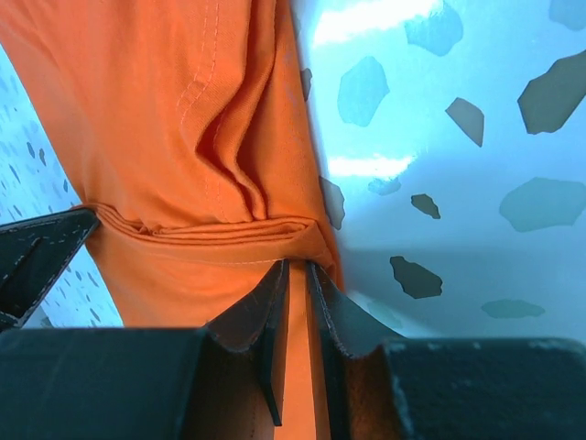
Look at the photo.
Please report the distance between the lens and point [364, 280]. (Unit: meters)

0.140 m

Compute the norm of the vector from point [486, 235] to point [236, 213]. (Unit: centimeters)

9.4 cm

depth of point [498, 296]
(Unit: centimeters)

11.0 cm

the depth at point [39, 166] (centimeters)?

31.5 cm

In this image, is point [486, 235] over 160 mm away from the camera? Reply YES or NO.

NO

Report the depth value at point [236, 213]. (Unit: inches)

6.0 in

